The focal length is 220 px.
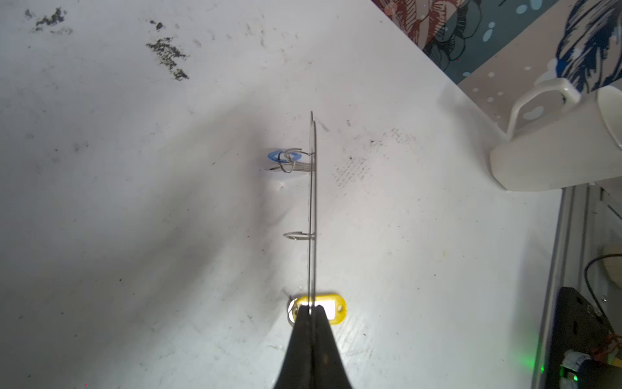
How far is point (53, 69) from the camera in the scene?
179mm

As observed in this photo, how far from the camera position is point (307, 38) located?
0.885 ft

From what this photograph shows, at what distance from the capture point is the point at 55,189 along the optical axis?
0.519ft

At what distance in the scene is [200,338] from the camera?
0.16m

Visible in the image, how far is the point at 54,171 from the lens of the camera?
16.0 cm

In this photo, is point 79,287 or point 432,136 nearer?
point 79,287

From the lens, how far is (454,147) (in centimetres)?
29.5

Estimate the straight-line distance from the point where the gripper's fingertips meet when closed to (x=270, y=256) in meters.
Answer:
0.10

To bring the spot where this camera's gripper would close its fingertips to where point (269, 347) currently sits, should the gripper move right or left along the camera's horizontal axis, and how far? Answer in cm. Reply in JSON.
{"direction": "left", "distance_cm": 3.0}

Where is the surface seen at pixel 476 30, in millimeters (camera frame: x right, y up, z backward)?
(249, 223, -327)

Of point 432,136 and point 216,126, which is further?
point 432,136

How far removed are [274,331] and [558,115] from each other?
13.67 inches

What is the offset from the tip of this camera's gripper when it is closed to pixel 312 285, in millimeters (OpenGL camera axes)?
(3, -28, -98)

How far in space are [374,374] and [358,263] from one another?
85 millimetres

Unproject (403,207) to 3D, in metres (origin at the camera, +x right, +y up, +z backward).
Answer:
(0.105, -0.019, -0.244)

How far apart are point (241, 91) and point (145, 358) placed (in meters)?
0.22

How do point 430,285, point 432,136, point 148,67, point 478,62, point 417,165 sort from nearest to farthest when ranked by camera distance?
point 148,67
point 430,285
point 417,165
point 432,136
point 478,62

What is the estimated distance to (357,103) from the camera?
0.27m

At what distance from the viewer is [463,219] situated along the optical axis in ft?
0.87

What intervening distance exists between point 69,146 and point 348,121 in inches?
9.78

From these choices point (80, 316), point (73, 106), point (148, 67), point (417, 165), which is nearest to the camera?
point (80, 316)

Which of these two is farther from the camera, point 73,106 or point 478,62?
point 478,62

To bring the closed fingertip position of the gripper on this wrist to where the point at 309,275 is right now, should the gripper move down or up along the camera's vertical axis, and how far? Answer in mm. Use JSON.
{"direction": "down", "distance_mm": 20}

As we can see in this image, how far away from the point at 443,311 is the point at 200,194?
10.19 inches

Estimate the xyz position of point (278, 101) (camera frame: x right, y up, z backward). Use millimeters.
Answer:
(-33, 88, -233)

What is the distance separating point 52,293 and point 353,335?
0.22 meters

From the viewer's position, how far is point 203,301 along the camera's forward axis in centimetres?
16.6
